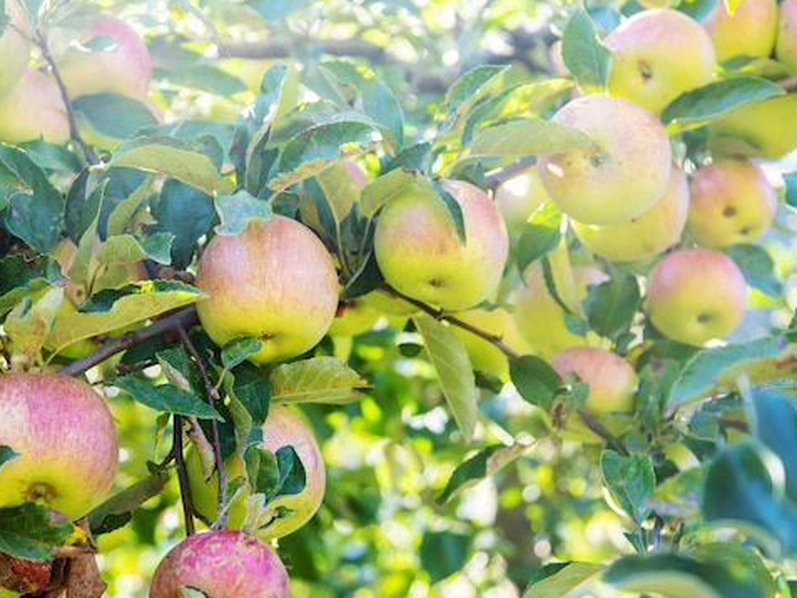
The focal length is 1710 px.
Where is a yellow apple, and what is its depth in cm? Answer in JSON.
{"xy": [609, 161], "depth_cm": 90.1}
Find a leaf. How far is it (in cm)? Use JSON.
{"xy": [450, 369], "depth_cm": 91.5}
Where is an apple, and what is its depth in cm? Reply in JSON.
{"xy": [39, 441], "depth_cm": 74.3}
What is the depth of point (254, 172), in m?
0.847
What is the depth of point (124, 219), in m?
0.830
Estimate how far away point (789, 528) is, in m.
0.583
